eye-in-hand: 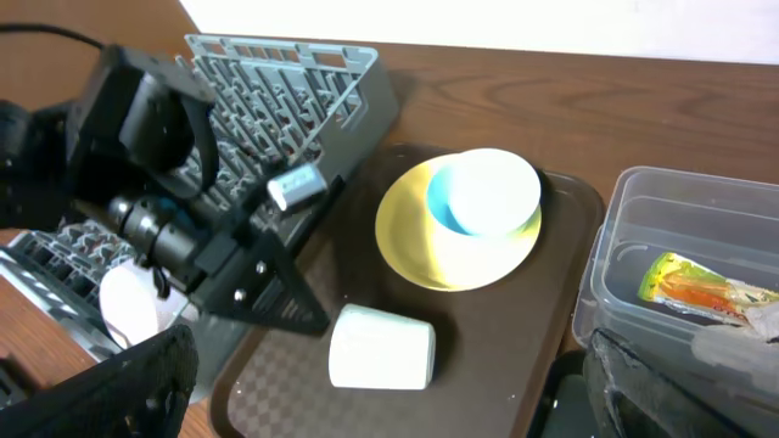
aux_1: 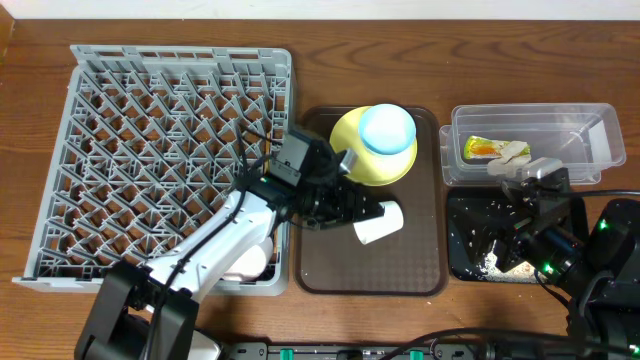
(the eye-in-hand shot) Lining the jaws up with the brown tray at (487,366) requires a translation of 9.3 centimetres right and 20.6 centimetres down.
